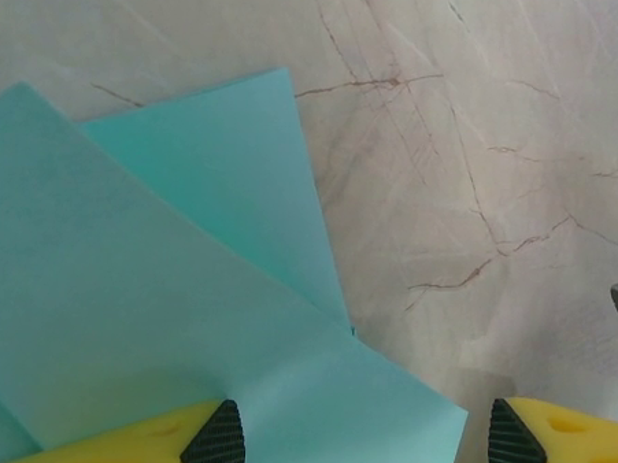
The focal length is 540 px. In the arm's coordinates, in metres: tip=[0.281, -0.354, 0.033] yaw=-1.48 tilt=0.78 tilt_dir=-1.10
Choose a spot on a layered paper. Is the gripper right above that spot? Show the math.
Layered paper: at (133, 303)
Going straight down, the gripper lands at: (310, 394)
Gap right in the image ~ -0.031 m
Gap up in the image ~ 0.025 m
Image right, in the arm's axes = (cos(yaw), sin(yaw)) = (cos(-1.48), sin(-1.48)) = (0.091, -0.996)
Image up, in the arm's axes = (-sin(yaw), cos(yaw)) = (0.996, 0.091)
Move = gap right * image right + gap up * image up = -0.031 * (0.091, -0.996) + 0.025 * (0.996, 0.091) = (0.022, 0.033) m
Goal = tip + move = (0.281, -0.354) + (0.022, 0.033) = (0.303, -0.321) m
Distance to move = sqrt(0.022**2 + 0.033**2) = 0.040 m
Lined up (within 0.02 m)? 0.040 >= 0.02, so no
